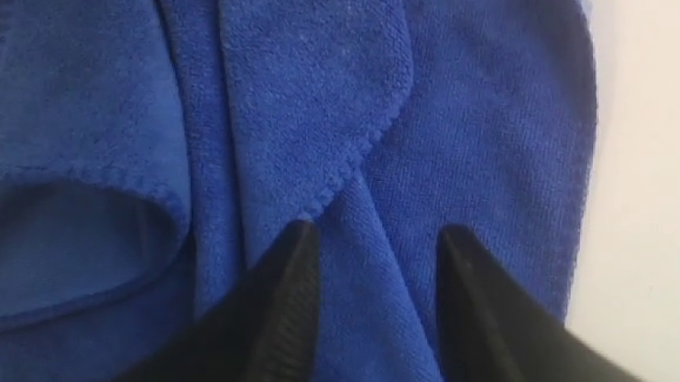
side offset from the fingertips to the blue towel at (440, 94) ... 2.3 centimeters right
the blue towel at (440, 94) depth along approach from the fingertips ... 7.7 centimeters
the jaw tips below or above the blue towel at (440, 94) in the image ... below
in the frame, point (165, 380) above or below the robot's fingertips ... below
